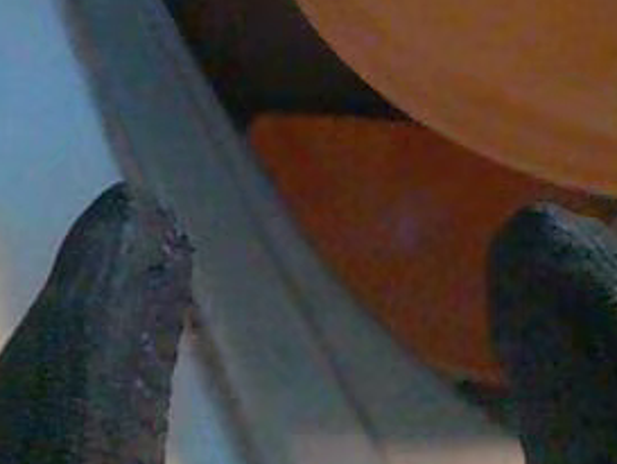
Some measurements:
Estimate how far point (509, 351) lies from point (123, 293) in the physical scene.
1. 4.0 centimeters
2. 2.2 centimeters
1. 4.0 centimeters
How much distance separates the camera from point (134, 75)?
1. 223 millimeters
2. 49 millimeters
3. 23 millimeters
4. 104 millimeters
1. 223 millimeters
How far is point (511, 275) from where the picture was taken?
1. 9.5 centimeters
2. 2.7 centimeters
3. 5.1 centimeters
1. 9.5 centimeters
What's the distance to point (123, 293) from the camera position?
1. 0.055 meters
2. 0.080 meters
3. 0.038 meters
2. 0.080 meters
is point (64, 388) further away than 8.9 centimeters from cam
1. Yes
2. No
2. No
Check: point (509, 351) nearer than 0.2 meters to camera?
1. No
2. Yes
2. Yes
